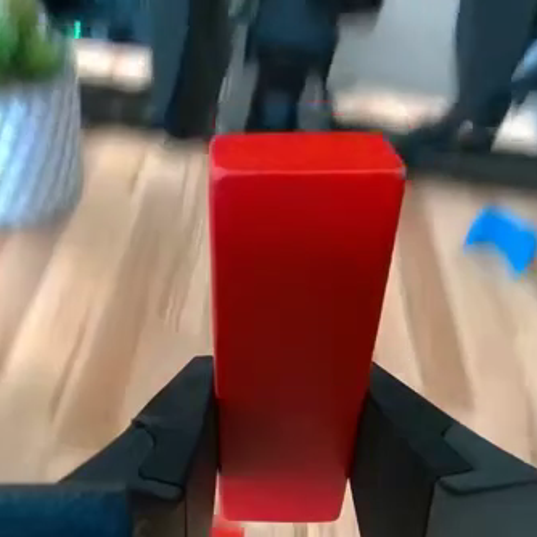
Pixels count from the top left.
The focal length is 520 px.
If a flashlight at the blue block @ (502, 232) were aimed straight at the red bar, which way across the photo would its beam point, left or right? Answer: Left.
In a left-right flipped copy of this picture, which side would the blue block @ (502, 232) be on relative to the red bar, right or left? Answer: Left.
